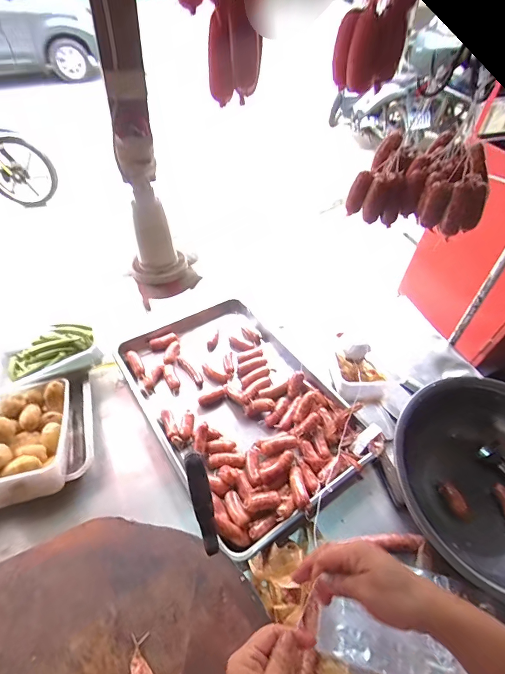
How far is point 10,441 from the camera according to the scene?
67.5cm

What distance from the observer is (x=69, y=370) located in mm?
808

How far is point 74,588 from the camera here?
51.7cm

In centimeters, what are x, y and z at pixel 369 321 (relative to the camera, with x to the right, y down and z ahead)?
(29.4, -3.9, 90.3)

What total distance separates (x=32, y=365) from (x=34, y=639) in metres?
0.536

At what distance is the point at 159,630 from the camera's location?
1.614 feet

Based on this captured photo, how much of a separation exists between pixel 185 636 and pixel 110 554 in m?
0.161

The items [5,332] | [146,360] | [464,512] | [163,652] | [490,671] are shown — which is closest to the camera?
[490,671]

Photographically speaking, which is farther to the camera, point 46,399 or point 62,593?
point 46,399

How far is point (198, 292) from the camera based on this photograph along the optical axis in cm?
131.1

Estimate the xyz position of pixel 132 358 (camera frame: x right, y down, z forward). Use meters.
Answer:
(-0.303, 0.054, 0.905)

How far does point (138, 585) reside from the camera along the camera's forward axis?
1.723 feet

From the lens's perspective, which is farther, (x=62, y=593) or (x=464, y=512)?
(x=464, y=512)

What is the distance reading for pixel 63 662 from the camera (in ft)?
1.517

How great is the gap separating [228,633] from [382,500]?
1.226 ft

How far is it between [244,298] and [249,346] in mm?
285

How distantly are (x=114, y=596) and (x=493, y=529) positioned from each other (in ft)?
2.256

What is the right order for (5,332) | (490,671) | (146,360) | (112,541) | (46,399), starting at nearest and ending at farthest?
1. (490,671)
2. (112,541)
3. (46,399)
4. (146,360)
5. (5,332)

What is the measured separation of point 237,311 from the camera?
105.0 cm

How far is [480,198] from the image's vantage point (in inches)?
20.61

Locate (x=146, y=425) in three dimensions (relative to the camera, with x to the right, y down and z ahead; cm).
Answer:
(-24.0, 20.0, 80.5)

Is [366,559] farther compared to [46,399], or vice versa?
[46,399]

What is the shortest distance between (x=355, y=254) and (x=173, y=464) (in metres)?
0.593
